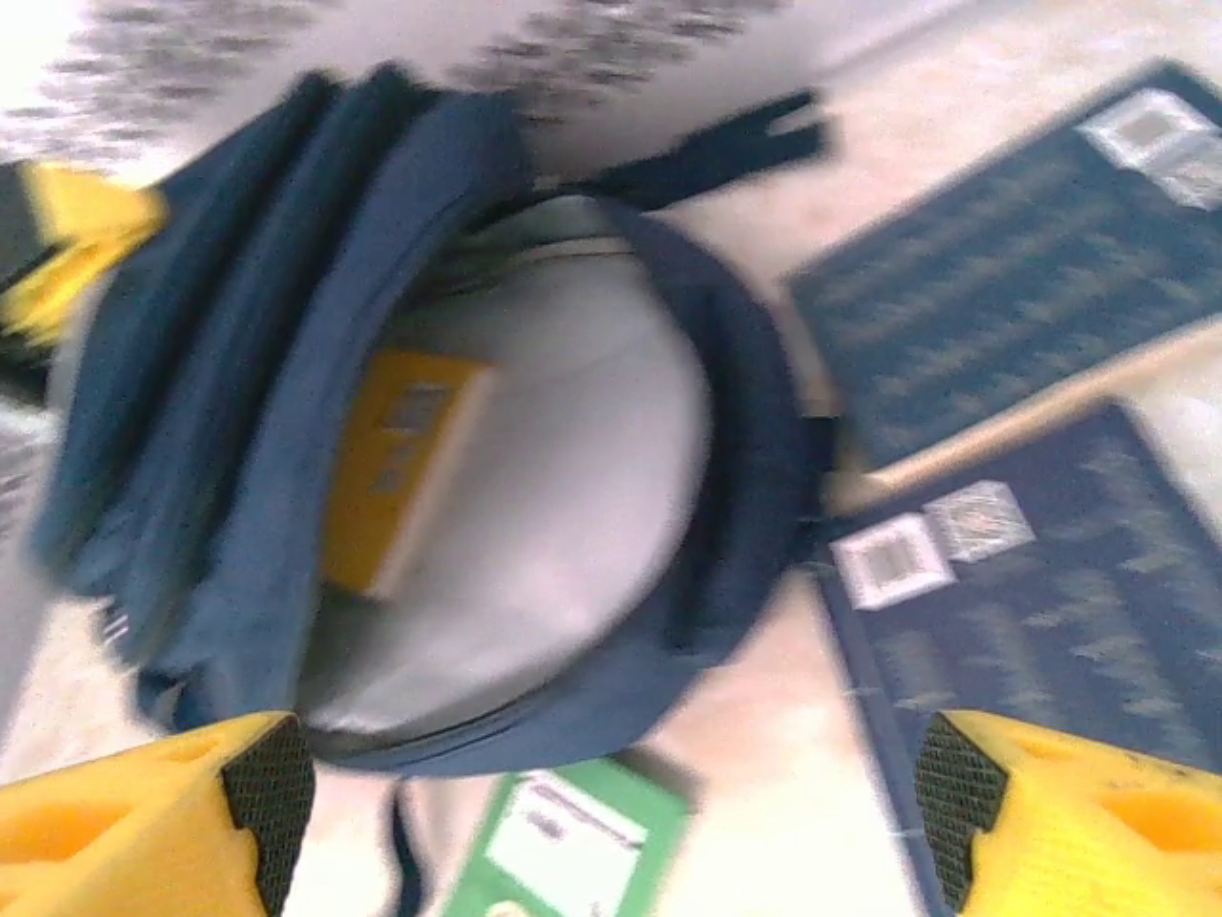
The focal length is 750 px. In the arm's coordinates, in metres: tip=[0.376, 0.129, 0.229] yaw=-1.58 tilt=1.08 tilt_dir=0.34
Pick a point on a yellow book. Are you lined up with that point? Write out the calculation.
Yellow book: at (401, 469)
Going straight down, the gripper lands at: (952, 844)
Gap right in the picture ≈ -0.226 m
Gap up in the picture ≈ 0.184 m
Picture right, in the arm's axes = (cos(yaw), sin(yaw)) = (cos(-1.58), sin(-1.58)) = (-0.009, -1.000)
Picture up, in the arm's axes = (-sin(yaw), cos(yaw)) = (1.000, -0.009)
Move = gap right × picture right + gap up × picture up = -0.226 × (-0.009, -1.000) + 0.184 × (1.000, -0.009) = (0.186, 0.224) m
New position = tip + move = (0.376, 0.129) + (0.186, 0.224) = (0.562, 0.353) m
Distance to move = √(0.186² + 0.224²) = 0.291 m
Lined up (within 0.02 m)? 0.291 ≥ 0.02, so no
